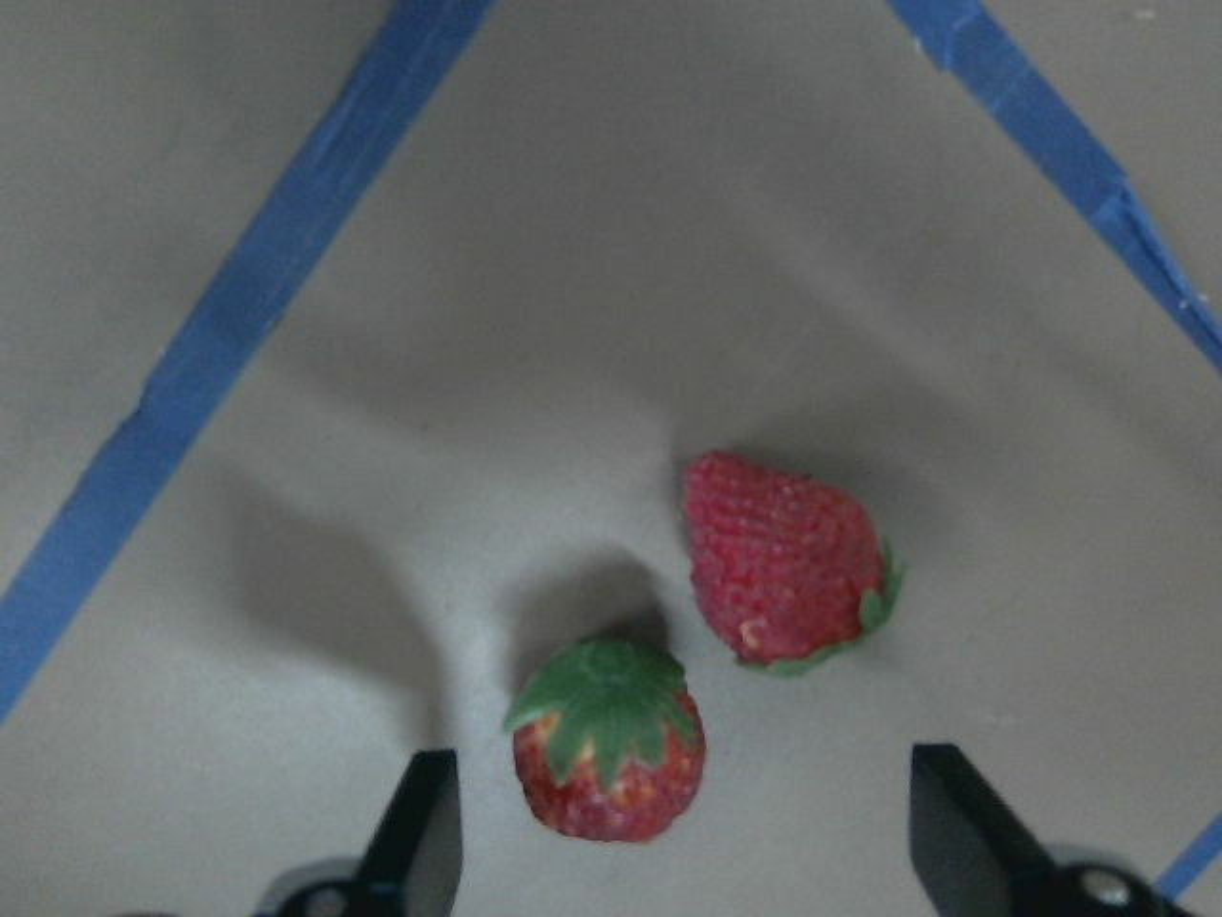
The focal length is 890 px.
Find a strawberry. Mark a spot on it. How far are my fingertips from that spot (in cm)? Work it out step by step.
Where the fingertips would meet: pixel (681, 781), depth: about 16.0 cm
Strawberry: pixel (604, 725), depth: about 13.3 cm
Forward = object depth - fingertip depth = 13.3 - 16.0 = -2.7 cm
Right of the fingertips: about -1.4 cm
Down from the fingertips: about -1.8 cm
Total distance = sqrt(forward^2 + right^2 + down^2) = sqrt((-2.7)^2 + (-1.4)^2 + (-1.8)^2) = 3.5 cm
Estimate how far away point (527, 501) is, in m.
0.14
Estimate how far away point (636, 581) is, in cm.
15.4
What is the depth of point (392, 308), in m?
0.13
